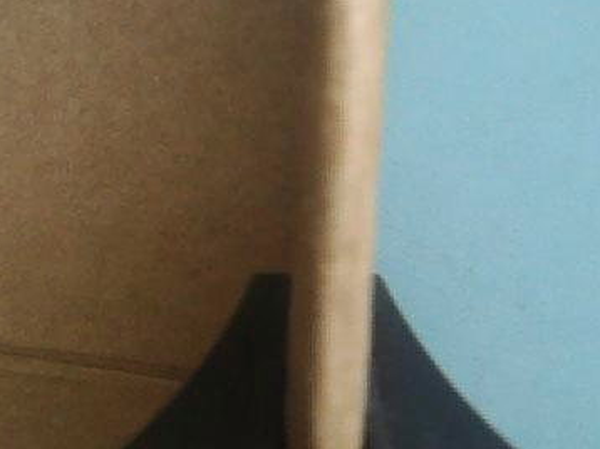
In this picture, how far from the camera is the surface at x=285, y=329, in centimeters? Number only.
=> 10.2
Estimate depth: the surface at x=491, y=176. In centimeters, please. Number only.
=> 29.7
Quick check: how far is the surface at x=225, y=292 from the surface at x=285, y=329, in centimeters? Number only.
=> 6.5
Out of the surface at x=103, y=406 and the surface at x=542, y=183, which one is the farther away?
=> surface at x=542, y=183
